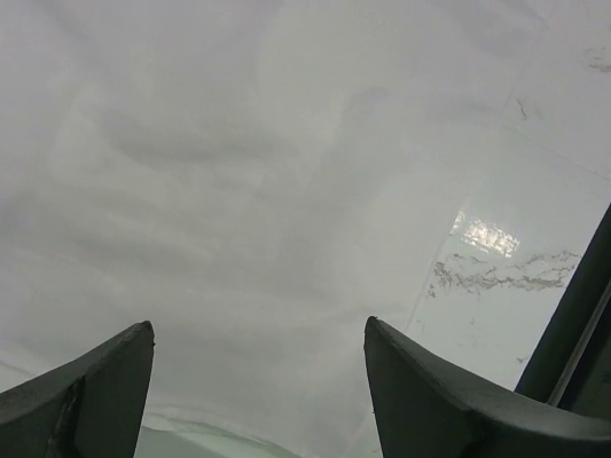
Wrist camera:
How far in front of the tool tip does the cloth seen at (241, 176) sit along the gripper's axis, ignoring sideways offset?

0.136 m

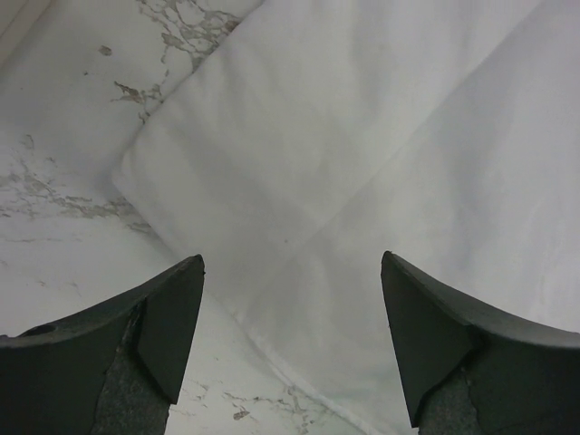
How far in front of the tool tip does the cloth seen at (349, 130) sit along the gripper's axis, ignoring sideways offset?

0.071 m

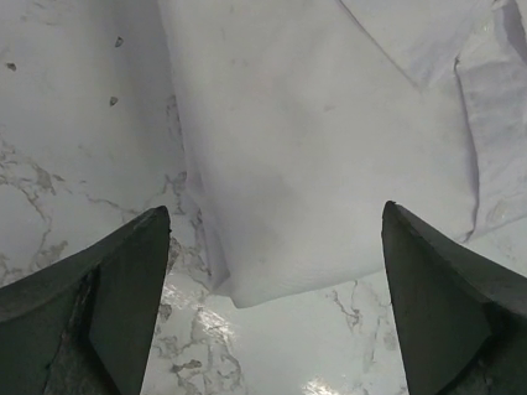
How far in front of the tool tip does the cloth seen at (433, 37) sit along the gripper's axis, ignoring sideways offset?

0.080 m

